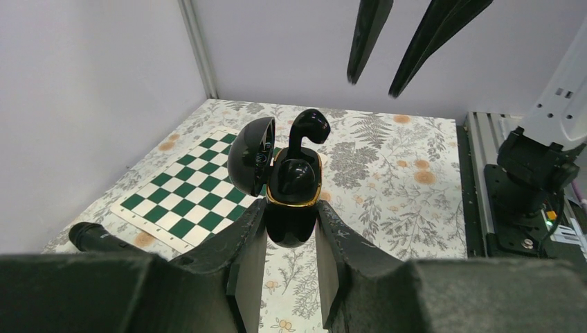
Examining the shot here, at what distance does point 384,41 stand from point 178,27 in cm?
53.3

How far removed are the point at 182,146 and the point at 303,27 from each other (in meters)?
0.422

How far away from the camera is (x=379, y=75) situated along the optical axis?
75.0 cm

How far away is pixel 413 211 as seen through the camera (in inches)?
20.33

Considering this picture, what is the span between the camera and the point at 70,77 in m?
0.547

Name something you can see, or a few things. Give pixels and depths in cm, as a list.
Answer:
- black stemmed earbud (309,127): 13.8 cm

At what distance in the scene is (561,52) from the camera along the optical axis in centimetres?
60.2

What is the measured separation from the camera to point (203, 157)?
2.291ft

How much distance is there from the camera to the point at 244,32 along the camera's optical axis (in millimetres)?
794

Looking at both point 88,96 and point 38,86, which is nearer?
point 38,86

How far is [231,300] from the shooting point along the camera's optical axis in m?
0.063

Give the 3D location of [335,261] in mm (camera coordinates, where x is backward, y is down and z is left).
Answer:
(-76, 23, -10)

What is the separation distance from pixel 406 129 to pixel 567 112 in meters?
0.351

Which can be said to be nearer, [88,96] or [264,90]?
[88,96]

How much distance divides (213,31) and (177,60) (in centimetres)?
12.8

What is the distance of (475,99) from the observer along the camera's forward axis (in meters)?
0.714

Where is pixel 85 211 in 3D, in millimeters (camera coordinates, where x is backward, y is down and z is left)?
(-596, 85, 424)

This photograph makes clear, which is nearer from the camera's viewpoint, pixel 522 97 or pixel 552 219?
pixel 552 219
